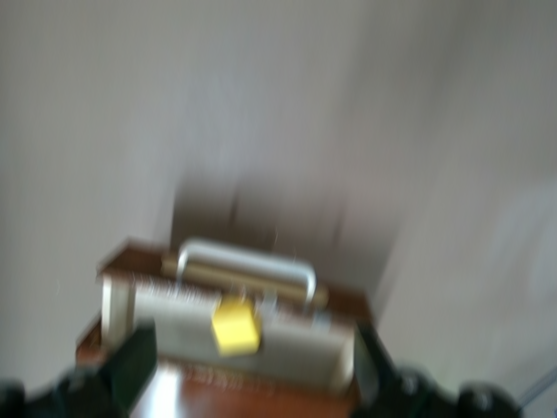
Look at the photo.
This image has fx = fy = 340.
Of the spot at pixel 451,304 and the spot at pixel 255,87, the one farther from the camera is the spot at pixel 451,304.
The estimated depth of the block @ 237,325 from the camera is 42 centimetres.
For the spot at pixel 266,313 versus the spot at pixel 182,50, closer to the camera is the spot at pixel 266,313.
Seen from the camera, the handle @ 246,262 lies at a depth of 41 centimetres.
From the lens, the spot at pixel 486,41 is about 44 centimetres away.
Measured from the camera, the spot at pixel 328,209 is 54 centimetres away.
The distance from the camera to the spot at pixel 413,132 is 49 centimetres.
